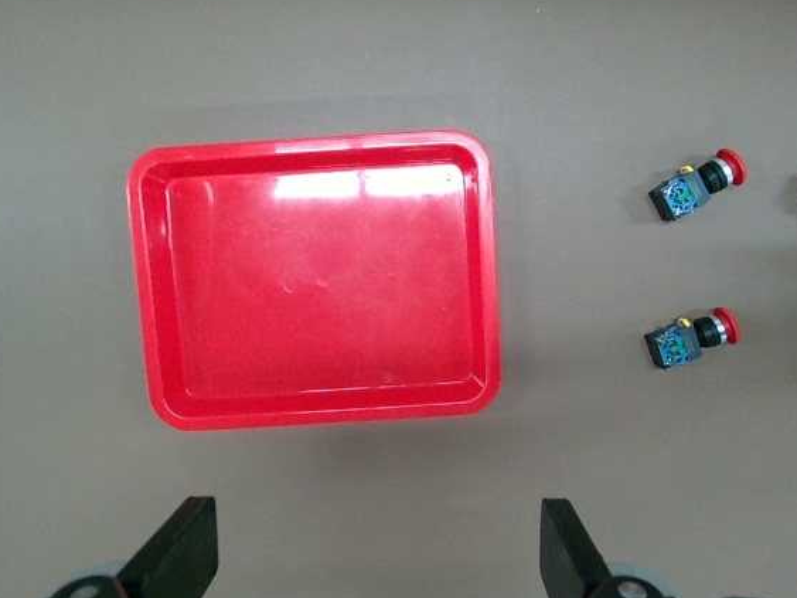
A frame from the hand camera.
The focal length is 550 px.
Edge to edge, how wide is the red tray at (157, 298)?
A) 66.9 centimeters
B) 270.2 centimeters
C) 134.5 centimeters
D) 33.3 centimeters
D
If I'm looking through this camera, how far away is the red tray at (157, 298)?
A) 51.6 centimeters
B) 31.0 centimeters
A
